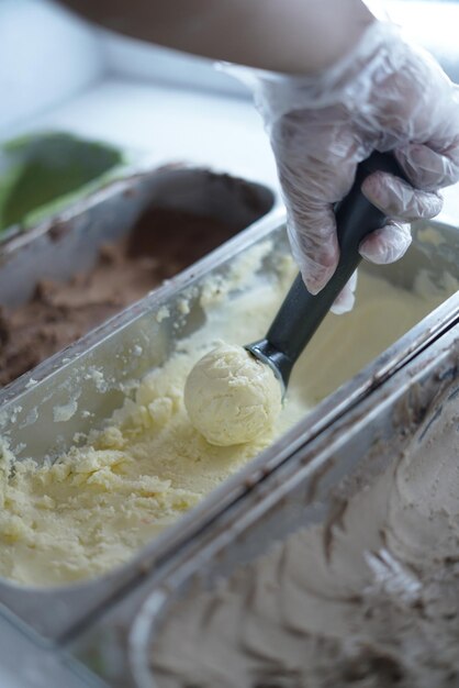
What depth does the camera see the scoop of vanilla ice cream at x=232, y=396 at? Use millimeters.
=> 608 millimetres
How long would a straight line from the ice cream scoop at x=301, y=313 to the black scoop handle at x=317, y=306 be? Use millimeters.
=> 10 millimetres
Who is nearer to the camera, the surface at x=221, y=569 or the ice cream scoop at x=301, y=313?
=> The surface at x=221, y=569
